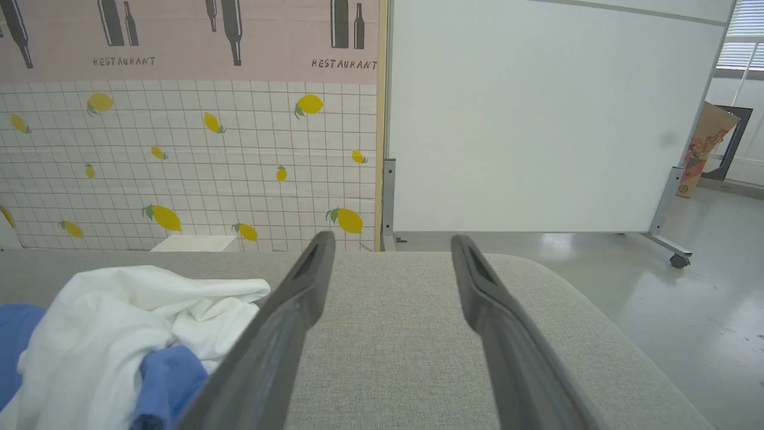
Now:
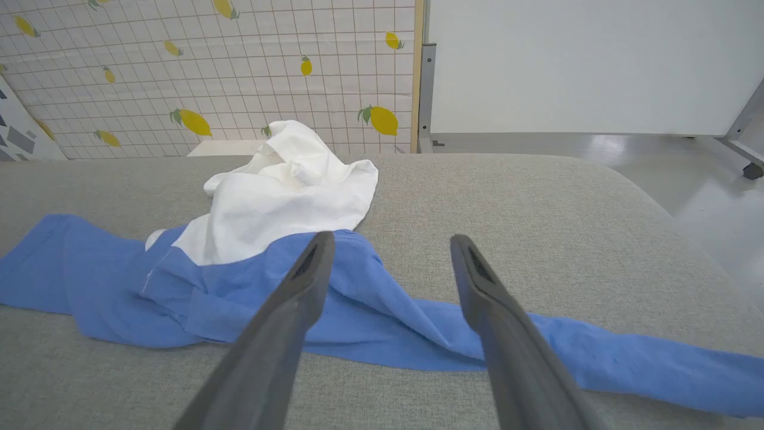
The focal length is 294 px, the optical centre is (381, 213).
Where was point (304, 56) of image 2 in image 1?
[280, 165]
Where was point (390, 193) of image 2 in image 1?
[345, 287]
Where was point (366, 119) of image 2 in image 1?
[333, 219]
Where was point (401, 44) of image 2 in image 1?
[365, 159]
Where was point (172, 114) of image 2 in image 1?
[144, 210]
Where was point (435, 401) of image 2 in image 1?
out of view
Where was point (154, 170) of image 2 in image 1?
[122, 264]
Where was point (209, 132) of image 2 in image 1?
[178, 228]
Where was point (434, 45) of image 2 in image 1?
[394, 160]
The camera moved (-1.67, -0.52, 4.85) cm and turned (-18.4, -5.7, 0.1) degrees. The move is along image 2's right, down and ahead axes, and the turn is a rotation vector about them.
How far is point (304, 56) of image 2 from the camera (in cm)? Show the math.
Same point in image 1: (280, 165)
Lens distortion: small
Without the rotation = (280, 165) rotated by (18.4, 5.7, -0.1) degrees = (302, 62)
Parallax in y = 62 - 56 = 6 px, too small to triangulate
Depth by eye ~ 76.6 cm
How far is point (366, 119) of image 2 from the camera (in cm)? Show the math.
Same point in image 1: (333, 219)
Lens distortion: small
Without the rotation = (333, 219) rotated by (18.4, 5.7, -0.1) degrees = (361, 122)
Parallax in x = 361 - 366 = -5 px, too small to triangulate
Depth by eye ~ 87.2 cm
